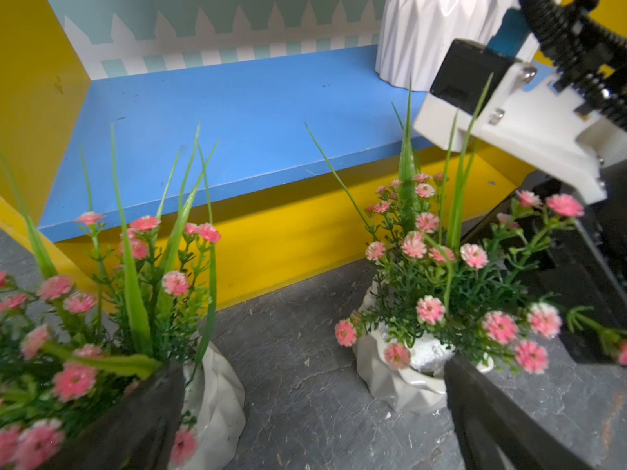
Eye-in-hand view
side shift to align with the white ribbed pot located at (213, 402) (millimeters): left 56
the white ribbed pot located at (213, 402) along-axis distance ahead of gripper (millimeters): 29
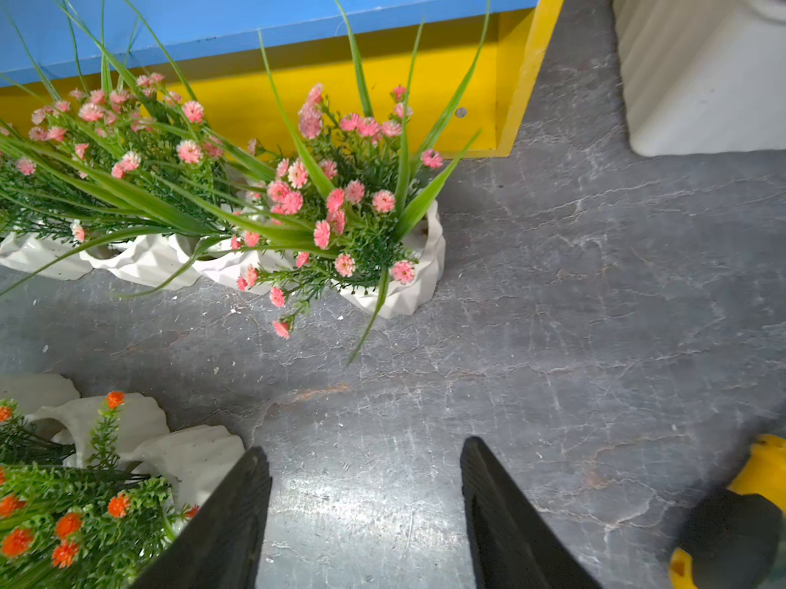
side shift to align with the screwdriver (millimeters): right 210
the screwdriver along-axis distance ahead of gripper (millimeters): 46
